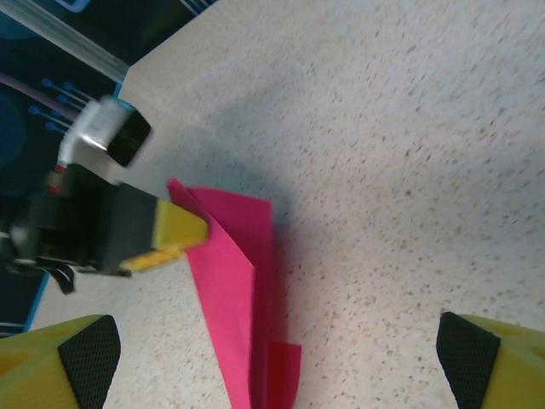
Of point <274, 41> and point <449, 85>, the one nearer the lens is point <449, 85>.
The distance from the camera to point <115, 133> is two hundred forty-five millimetres.
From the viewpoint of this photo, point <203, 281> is two hundred thirty-nine millimetres away.
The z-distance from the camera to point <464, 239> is one hundred ninety-eight millimetres.
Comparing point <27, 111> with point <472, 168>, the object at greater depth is point <27, 111>.
